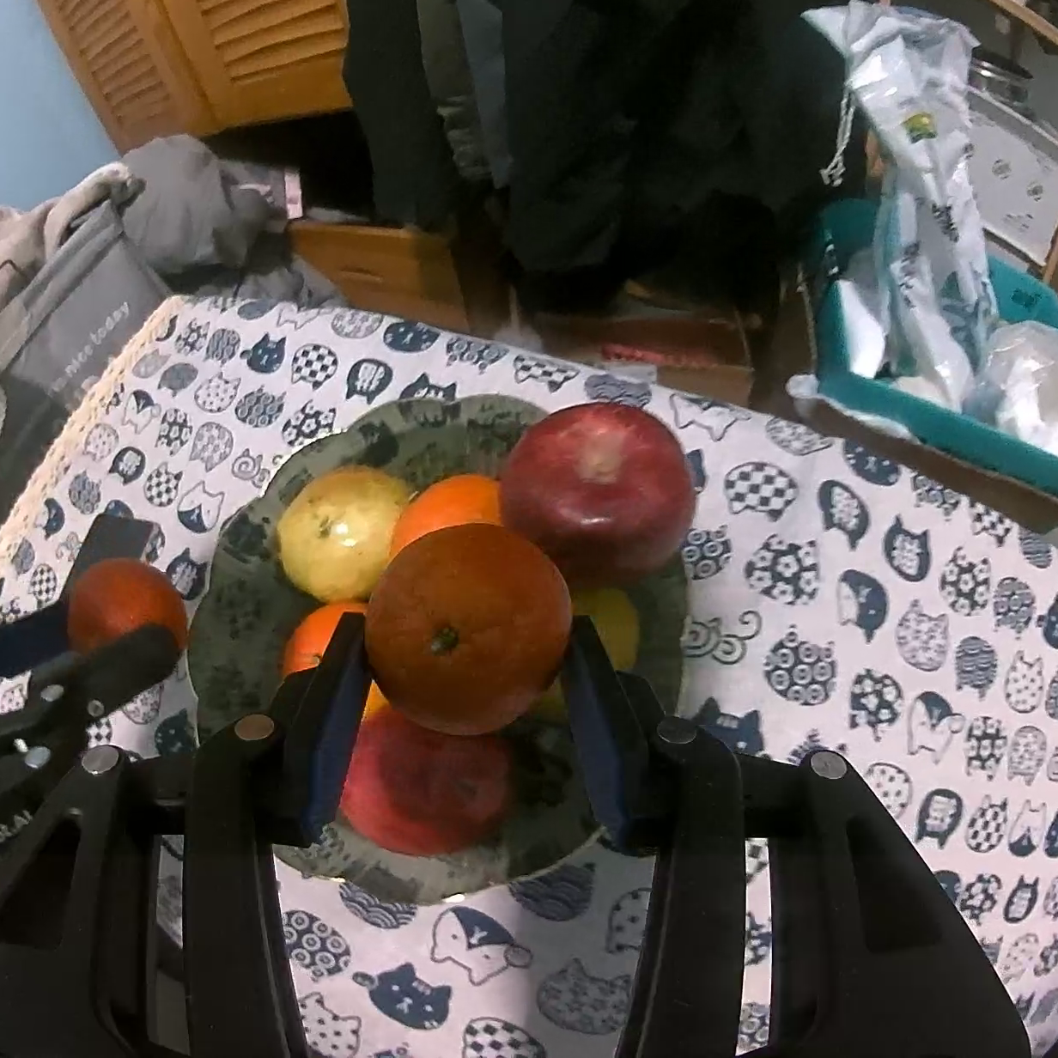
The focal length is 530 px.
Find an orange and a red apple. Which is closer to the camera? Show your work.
Orange: pixel (470, 614), depth ≈ 10.2 cm
Red apple: pixel (594, 482), depth ≈ 17.0 cm
Depths: 10.2 < 17.0
Closer to the camera: orange
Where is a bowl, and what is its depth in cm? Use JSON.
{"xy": [422, 443], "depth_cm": 32.5}
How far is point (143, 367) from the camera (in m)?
0.414
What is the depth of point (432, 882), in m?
0.168
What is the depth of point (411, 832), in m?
0.168
